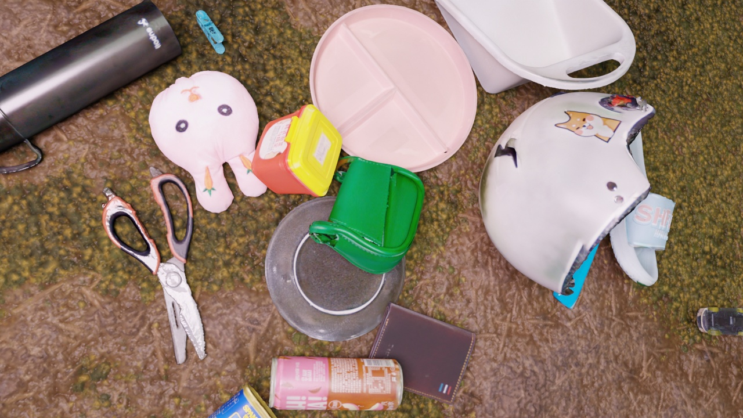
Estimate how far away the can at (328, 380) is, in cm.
60.6
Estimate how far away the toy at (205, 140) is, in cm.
62.0
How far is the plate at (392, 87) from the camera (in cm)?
70.3
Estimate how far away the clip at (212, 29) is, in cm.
65.0
